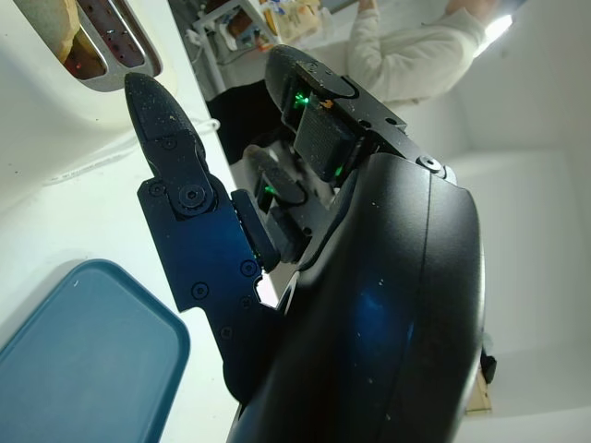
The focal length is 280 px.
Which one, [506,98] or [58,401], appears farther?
[506,98]

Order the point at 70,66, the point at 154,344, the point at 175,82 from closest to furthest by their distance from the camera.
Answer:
the point at 70,66, the point at 175,82, the point at 154,344

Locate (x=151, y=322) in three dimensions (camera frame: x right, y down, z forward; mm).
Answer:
(-145, 114, 299)

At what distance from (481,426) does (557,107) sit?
313.5 cm

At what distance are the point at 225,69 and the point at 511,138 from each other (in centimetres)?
271.4

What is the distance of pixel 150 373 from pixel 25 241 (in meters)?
0.17

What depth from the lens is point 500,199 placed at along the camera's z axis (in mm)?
2717

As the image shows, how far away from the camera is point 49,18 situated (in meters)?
0.12

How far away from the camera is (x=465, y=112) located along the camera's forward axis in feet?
8.95

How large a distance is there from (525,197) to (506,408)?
2.17 meters

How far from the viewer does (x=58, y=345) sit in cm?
21.6

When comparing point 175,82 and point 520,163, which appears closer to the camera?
point 175,82

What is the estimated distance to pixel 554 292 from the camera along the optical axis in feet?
8.65

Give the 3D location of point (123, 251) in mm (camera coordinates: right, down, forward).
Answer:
(-174, 37, 295)

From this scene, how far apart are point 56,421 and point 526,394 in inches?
158.08

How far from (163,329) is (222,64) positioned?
2.52 meters

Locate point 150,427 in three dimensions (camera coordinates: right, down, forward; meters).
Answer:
(-0.130, 0.204, 0.264)

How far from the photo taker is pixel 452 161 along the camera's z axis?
2.87 meters

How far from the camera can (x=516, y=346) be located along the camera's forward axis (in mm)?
2829

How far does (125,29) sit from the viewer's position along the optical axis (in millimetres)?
175

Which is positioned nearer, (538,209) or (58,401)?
(58,401)

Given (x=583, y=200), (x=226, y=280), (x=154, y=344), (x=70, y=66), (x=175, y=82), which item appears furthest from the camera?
(x=583, y=200)

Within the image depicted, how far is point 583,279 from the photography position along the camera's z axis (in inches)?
99.38
